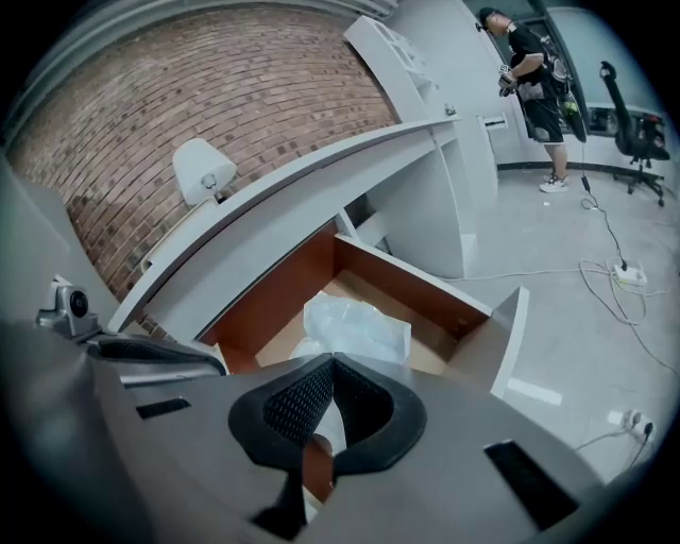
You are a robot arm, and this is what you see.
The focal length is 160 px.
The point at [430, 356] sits 22 centimeters from the camera.
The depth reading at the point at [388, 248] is 101 centimeters.
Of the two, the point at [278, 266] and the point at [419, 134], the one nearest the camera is the point at [278, 266].
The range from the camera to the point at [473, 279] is 68 centimeters.
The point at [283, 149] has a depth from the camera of 65 centimeters.
